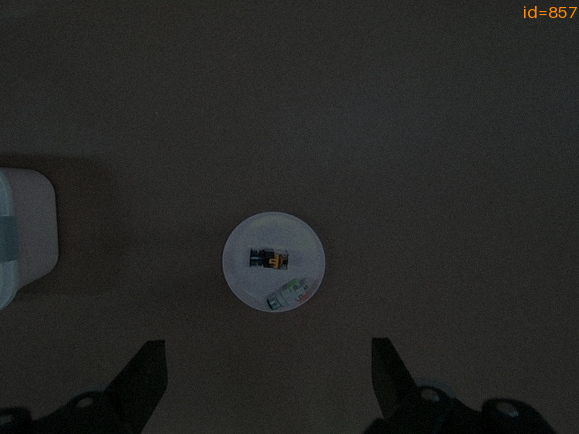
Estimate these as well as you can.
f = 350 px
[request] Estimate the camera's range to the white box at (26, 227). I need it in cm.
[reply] 54.3 cm
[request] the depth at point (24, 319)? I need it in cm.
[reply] 67.4 cm
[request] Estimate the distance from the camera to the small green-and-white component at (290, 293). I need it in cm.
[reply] 61.5 cm
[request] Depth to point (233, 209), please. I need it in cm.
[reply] 63.6 cm
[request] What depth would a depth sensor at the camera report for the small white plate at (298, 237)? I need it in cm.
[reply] 63.6 cm
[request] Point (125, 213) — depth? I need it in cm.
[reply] 64.1 cm
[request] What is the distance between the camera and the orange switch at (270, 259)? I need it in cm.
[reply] 62.5 cm
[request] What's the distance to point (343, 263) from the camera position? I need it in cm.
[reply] 64.3 cm
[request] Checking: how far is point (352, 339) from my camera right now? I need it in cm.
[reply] 66.2 cm
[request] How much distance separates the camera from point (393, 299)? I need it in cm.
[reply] 64.9 cm
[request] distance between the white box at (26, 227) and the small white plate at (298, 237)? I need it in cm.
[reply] 43.7 cm
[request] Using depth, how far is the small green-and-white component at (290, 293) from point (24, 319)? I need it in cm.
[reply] 52.4 cm
